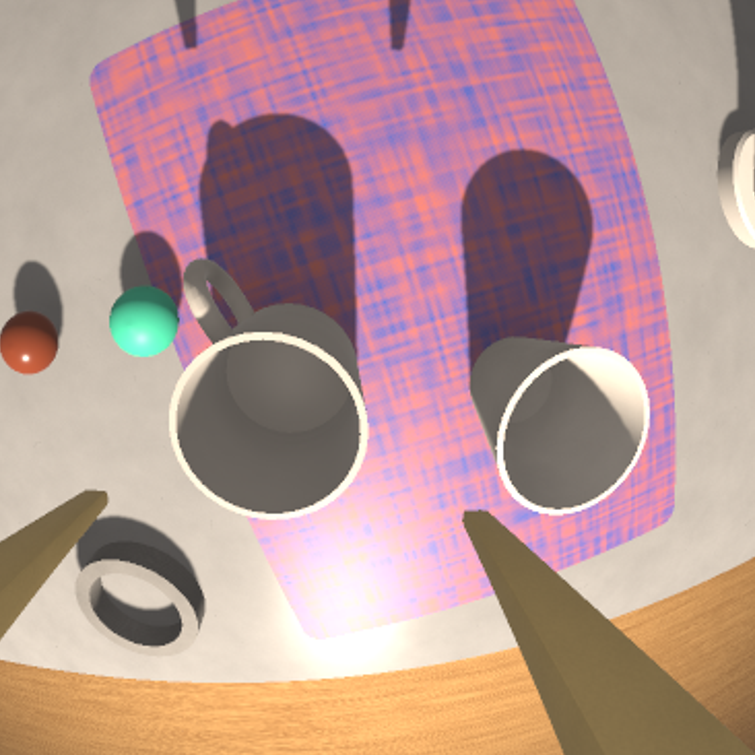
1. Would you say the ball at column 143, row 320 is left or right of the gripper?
left
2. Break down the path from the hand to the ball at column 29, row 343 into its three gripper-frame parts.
left 161 mm, up 27 mm, forward 127 mm
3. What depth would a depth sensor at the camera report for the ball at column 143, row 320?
230 mm
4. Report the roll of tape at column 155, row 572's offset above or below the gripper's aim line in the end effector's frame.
down 134 mm
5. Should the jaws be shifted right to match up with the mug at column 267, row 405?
no
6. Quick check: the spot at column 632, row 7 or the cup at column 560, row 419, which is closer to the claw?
the cup at column 560, row 419
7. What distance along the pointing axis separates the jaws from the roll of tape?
146 mm
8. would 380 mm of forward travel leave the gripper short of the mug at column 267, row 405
no
